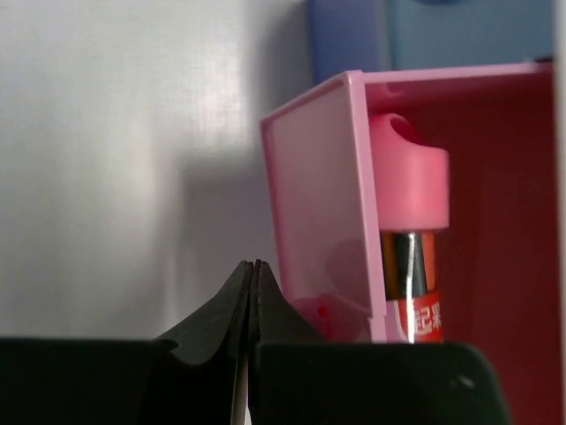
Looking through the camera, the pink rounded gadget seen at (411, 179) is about 11.8 centimeters away.
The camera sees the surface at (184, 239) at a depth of 23.4 centimeters.
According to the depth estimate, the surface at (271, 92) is 24.5 centimeters from the camera.
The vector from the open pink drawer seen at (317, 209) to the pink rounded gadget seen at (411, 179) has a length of 2.8 centimeters.
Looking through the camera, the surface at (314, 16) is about 23.0 centimeters away.
